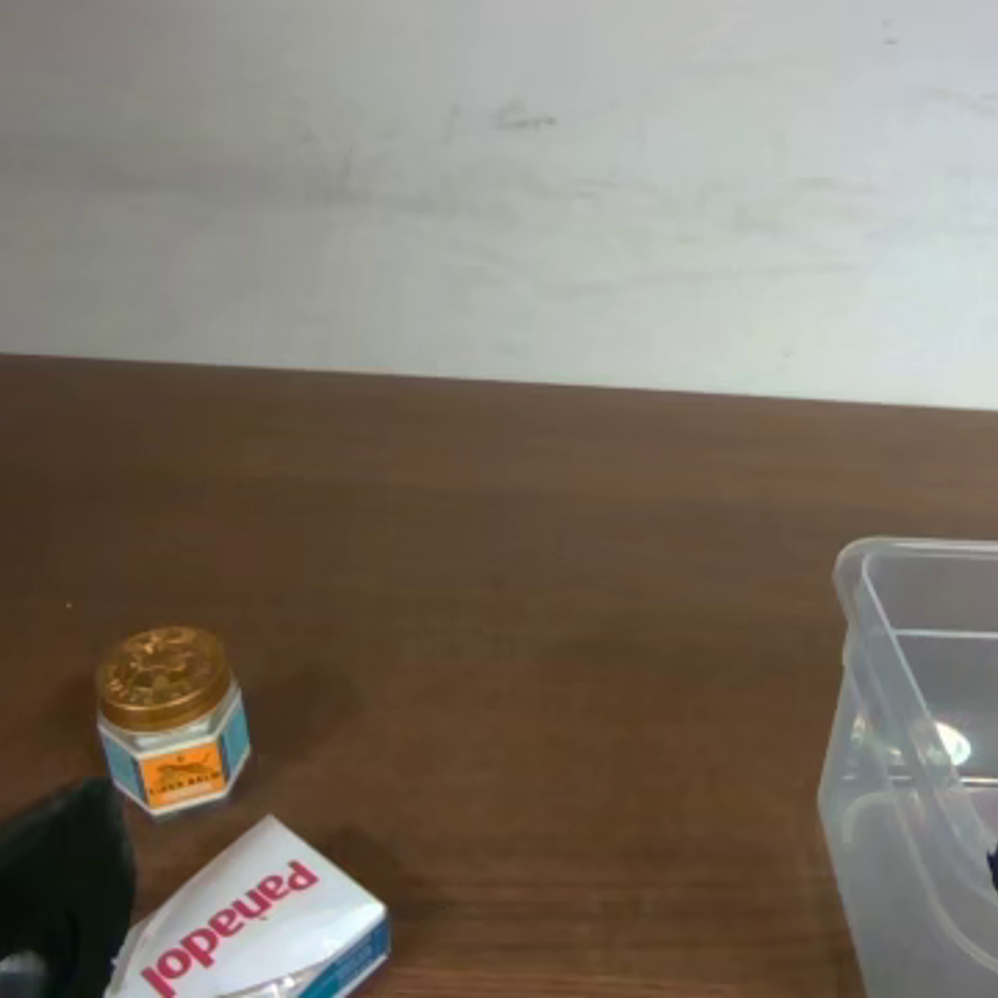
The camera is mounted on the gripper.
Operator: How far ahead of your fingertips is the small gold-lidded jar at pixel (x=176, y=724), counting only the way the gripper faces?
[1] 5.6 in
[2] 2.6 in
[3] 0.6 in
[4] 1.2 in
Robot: [1] 5.6 in
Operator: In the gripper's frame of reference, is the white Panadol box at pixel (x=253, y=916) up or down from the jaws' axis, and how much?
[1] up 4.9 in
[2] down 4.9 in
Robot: [2] down 4.9 in
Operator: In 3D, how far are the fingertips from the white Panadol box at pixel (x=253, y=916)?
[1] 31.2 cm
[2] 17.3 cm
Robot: [2] 17.3 cm
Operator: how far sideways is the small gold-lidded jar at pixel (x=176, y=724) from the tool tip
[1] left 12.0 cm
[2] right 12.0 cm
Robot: [1] left 12.0 cm
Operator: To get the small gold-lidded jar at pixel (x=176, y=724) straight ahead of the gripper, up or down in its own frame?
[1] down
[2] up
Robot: [1] down
